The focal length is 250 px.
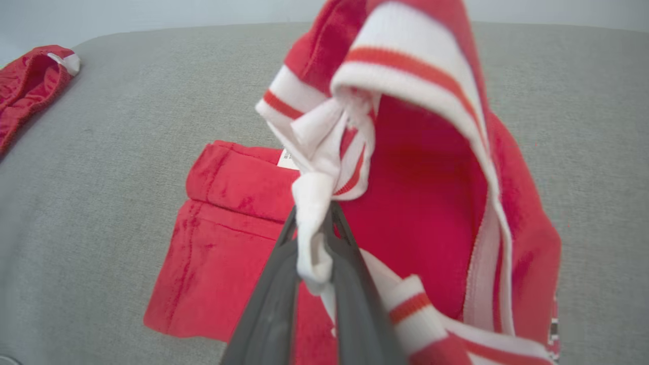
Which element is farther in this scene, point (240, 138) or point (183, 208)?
point (240, 138)

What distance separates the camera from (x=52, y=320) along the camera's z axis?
193mm

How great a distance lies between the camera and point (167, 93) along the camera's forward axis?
0.28m

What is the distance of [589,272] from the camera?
0.15 m

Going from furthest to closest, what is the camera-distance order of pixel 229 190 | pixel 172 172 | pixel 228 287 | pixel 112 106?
pixel 112 106 > pixel 172 172 > pixel 229 190 > pixel 228 287

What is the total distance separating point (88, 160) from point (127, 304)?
17.0 centimetres

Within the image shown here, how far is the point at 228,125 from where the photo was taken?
0.24m

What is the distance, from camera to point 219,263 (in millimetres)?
180

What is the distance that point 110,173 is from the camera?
0.24 metres

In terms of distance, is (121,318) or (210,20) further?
(210,20)

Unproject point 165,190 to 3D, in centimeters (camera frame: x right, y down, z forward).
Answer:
(-14.2, -0.9, 22.0)

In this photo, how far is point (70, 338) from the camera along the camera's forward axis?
185 millimetres

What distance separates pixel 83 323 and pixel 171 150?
162mm

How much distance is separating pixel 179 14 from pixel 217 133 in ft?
1.73

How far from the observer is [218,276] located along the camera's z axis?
0.576 feet

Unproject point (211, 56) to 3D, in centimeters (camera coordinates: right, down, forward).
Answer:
(-14.5, -18.8, 31.8)

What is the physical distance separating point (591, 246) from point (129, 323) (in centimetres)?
32.9

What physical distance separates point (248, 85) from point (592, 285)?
33.2cm

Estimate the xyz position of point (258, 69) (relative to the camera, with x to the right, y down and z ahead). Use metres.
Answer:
(-0.076, -0.151, 0.285)

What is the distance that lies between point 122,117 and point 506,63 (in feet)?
1.36

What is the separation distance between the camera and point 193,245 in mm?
189

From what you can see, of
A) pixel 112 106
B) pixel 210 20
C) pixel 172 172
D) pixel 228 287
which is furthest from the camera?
pixel 210 20

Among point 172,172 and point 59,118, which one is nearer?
point 172,172
